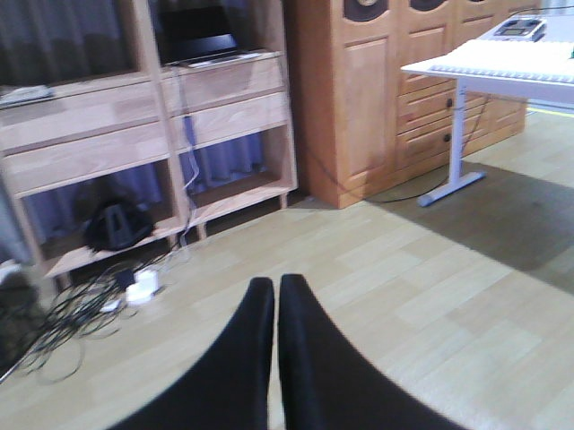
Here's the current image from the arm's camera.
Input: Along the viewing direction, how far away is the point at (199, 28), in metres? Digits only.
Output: 1.781
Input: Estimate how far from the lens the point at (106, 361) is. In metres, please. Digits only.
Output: 1.368
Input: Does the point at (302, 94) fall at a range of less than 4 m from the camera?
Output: Yes.
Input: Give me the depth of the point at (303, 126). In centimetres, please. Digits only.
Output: 211.4
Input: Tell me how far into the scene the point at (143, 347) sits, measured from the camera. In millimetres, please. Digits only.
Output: 1403
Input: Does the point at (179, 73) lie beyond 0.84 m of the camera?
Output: Yes.
